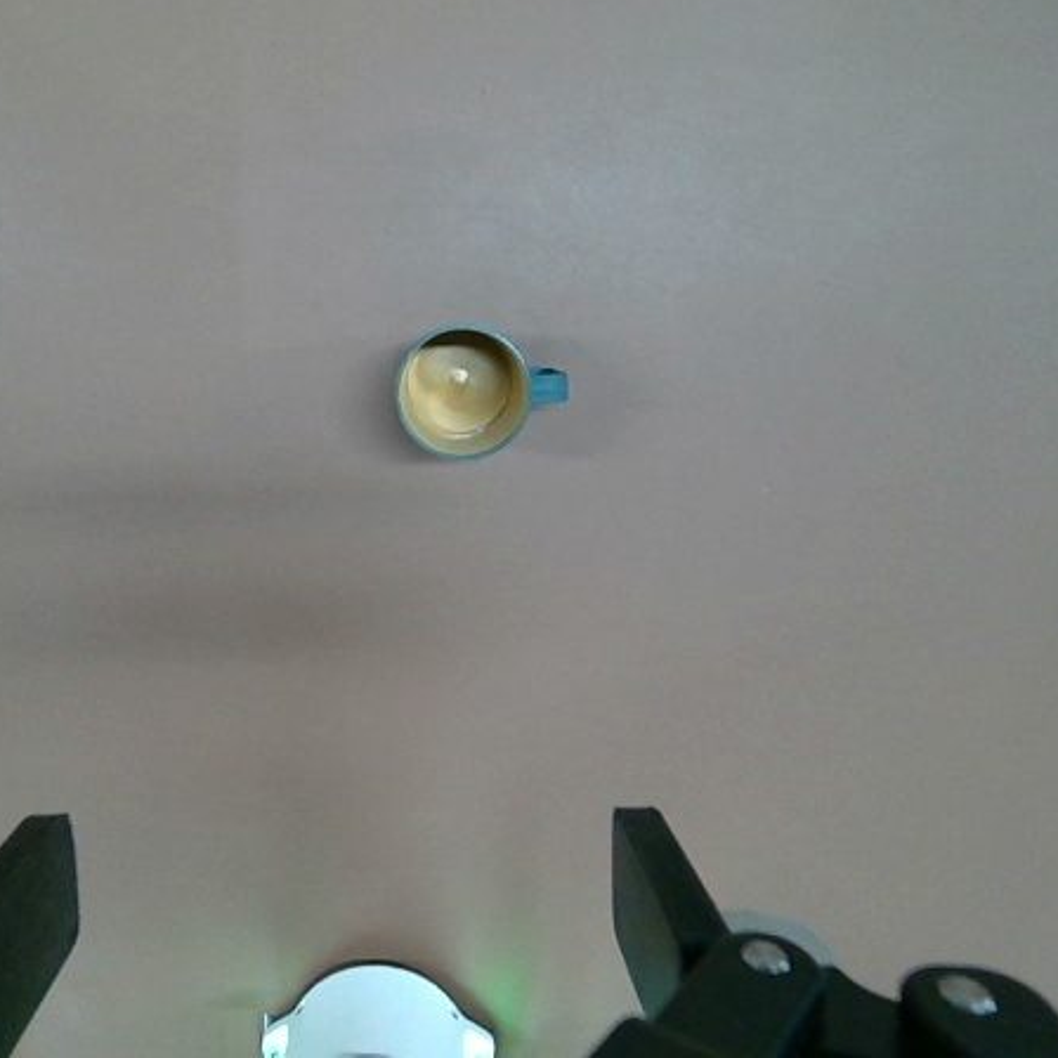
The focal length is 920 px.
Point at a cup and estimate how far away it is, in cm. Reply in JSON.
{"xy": [471, 390], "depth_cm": 63.3}
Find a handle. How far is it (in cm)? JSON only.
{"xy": [549, 383], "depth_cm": 61.4}
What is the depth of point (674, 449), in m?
0.639
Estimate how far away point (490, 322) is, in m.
0.629
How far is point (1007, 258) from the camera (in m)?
0.603
